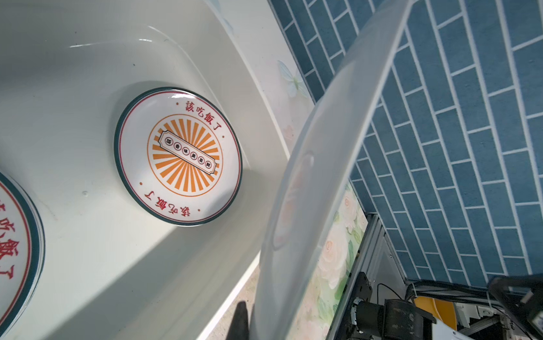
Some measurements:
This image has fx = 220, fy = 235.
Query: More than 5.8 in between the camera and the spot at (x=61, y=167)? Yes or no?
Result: yes
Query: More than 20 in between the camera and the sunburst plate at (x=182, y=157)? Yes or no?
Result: no
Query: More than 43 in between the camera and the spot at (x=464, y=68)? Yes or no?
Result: no
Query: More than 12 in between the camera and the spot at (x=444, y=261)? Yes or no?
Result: yes
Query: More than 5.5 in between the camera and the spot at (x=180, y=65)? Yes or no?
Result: yes
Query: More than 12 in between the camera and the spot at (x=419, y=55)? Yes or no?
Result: yes
